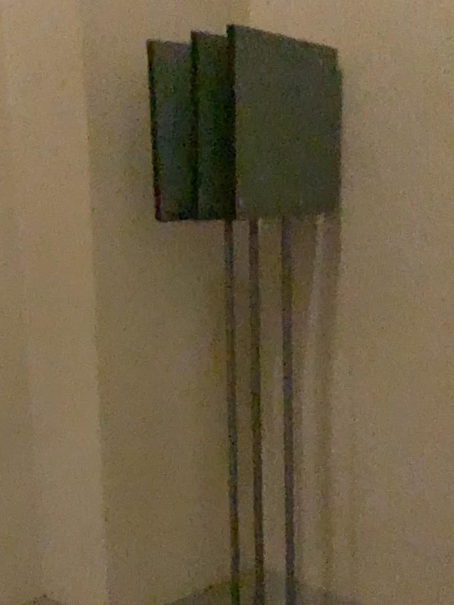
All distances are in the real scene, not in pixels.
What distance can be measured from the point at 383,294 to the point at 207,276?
1.60 ft

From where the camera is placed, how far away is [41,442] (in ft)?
8.35

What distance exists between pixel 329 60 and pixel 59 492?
1.34 metres

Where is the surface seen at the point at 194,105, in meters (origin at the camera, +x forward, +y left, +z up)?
(2.27, 0.08, 0.46)

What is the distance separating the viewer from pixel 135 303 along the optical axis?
98.0 inches

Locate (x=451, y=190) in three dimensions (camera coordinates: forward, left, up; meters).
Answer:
(2.31, -0.53, 0.26)

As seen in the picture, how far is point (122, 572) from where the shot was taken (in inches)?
99.3

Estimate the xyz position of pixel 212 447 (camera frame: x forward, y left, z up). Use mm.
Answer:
(2734, 42, -419)

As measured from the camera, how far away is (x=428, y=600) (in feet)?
8.11

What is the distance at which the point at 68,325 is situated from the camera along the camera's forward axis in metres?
2.46

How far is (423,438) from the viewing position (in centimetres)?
244

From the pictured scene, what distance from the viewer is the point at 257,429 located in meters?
2.77

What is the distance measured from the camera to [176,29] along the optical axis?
98.1 inches

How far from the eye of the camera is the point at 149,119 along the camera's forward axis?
2.36m
